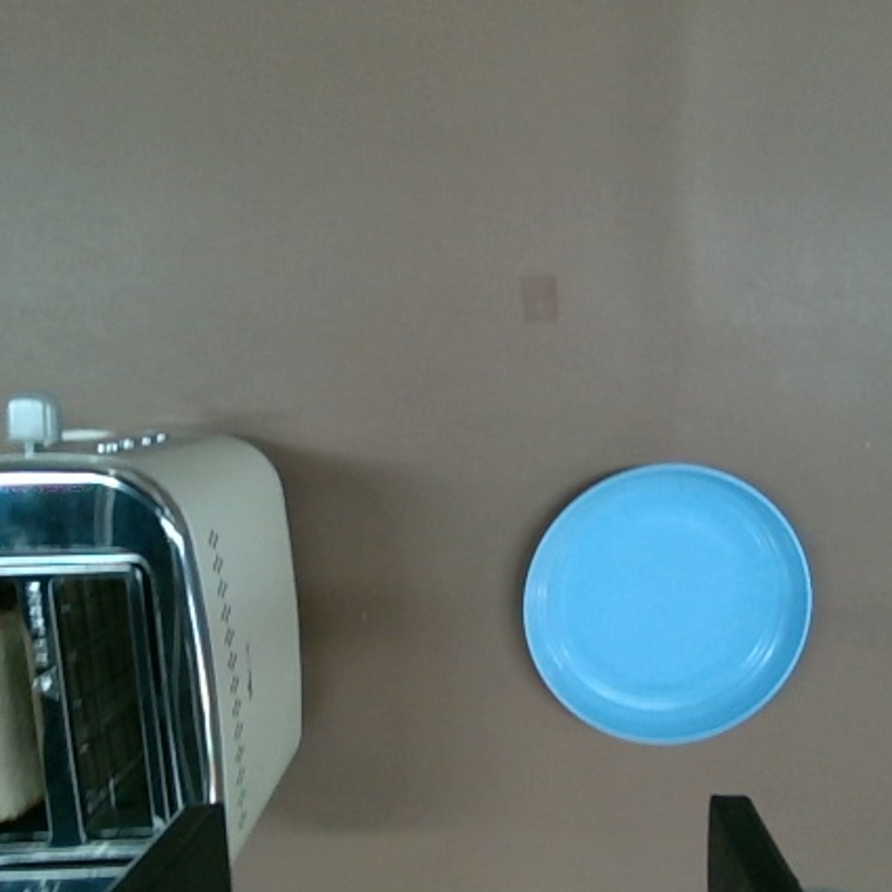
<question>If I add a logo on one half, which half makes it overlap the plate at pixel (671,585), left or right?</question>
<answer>right</answer>
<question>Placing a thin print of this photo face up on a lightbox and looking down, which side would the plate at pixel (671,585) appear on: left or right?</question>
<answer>right</answer>
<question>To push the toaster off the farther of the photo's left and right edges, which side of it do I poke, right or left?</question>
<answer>left</answer>
